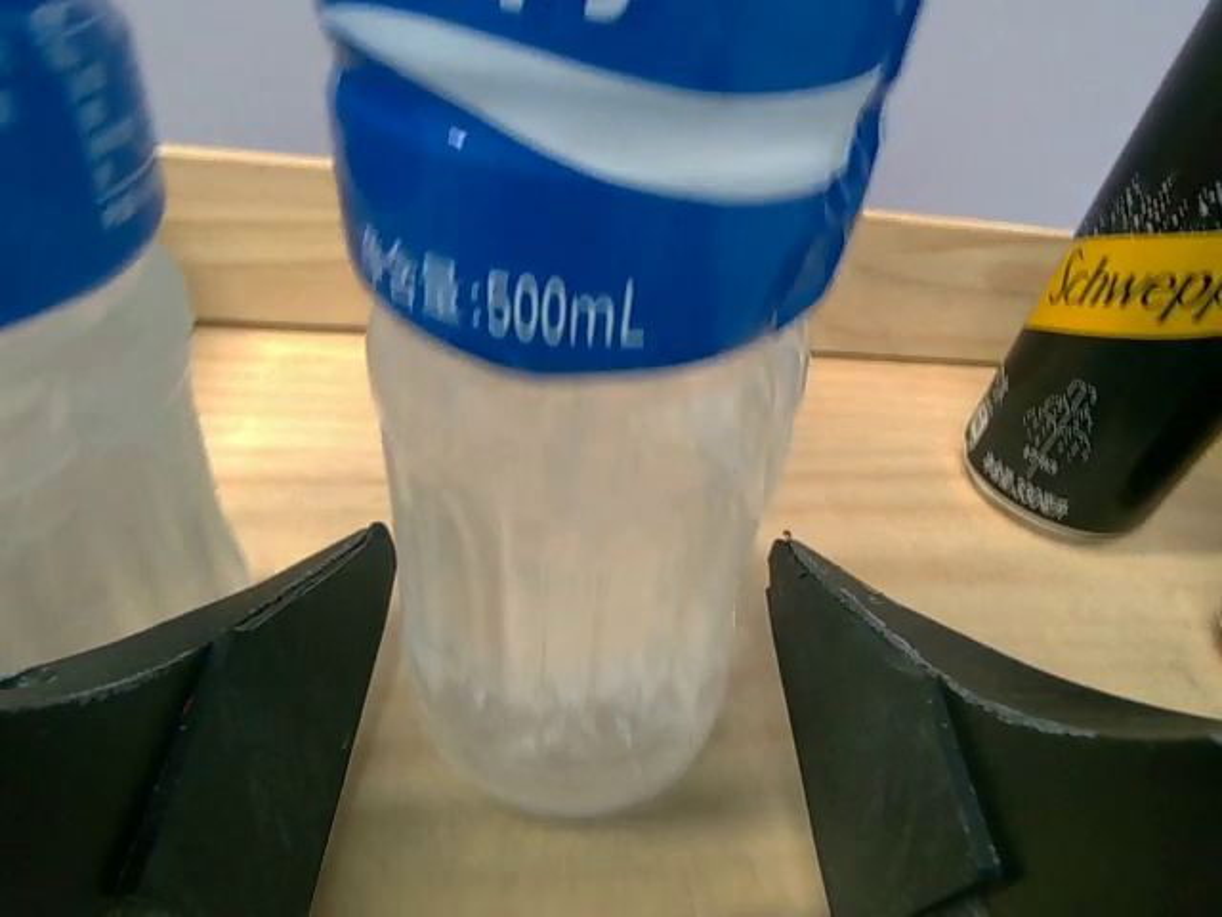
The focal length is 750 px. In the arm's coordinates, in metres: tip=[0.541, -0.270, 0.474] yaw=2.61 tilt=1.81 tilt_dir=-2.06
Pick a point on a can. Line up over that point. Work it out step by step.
Can: at (1117, 363)
Where the gripper would land: (560, 643)
Offset right in the picture ~ 0.128 m
Offset up in the picture ~ 0.056 m
Picture right, in the arm's axes = (cos(yaw), sin(yaw)) = (cos(2.61), sin(2.61)) = (-0.862, 0.507)
Picture up, in the arm's axes = (-sin(yaw), cos(yaw)) = (-0.507, -0.862)
Move = offset right * picture right + offset up * picture up = 0.128 * (-0.862, 0.507) + 0.056 * (-0.507, -0.862) = (-0.139, 0.017) m
Goal = tip + move = (0.541, -0.270) + (-0.139, 0.017) = (0.402, -0.253) m
Distance to move = sqrt((-0.139)**2 + 0.017**2) = 0.140 m
Lined up already (within 0.02 m)? 0.140 >= 0.02, so no
